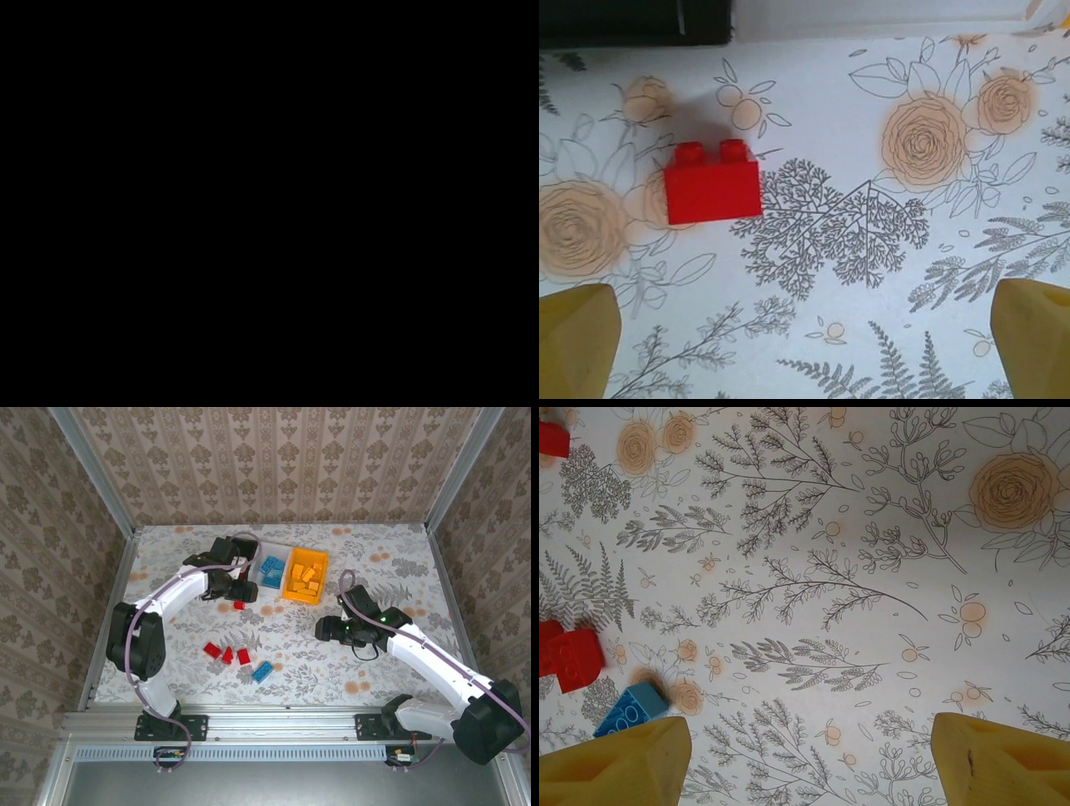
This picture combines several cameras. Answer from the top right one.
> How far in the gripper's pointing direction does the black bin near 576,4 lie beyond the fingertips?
approx. 62 millimeters
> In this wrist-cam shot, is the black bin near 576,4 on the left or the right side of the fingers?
left
